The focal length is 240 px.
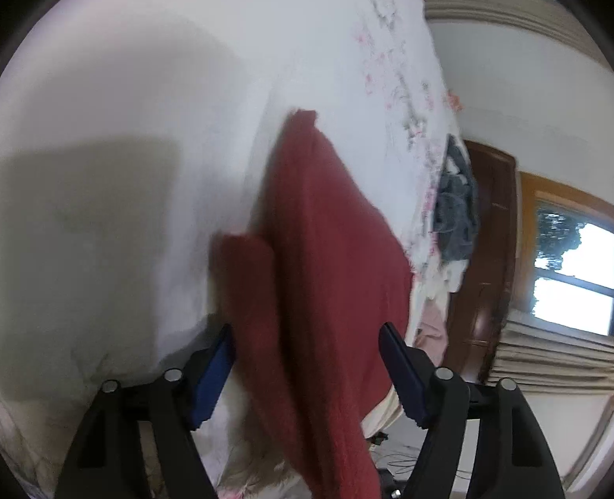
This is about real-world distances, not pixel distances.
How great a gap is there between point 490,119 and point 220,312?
226.9 cm

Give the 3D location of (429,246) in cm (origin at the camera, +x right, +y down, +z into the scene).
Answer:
(39.2, -1.4, 70.0)

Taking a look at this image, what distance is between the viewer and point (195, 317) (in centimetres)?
10.0

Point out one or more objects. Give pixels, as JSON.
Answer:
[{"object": "red garment", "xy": [329, 239]}]

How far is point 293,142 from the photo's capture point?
0.138 meters

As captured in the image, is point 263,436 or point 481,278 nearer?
point 263,436

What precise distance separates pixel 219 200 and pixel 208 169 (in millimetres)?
16

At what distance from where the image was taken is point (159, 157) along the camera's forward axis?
0.076m

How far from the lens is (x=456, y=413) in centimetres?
4.2

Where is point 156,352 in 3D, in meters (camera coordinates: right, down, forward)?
(-0.067, 0.045, 0.083)

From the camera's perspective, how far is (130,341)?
0.073m

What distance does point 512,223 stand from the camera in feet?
3.750

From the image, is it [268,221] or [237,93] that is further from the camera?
[268,221]

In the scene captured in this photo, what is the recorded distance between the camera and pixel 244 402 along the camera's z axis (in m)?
0.127

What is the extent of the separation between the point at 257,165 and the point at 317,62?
12.5 centimetres

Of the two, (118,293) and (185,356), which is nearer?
(118,293)

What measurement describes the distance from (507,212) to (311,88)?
65.80 inches

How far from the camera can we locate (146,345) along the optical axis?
0.079 metres
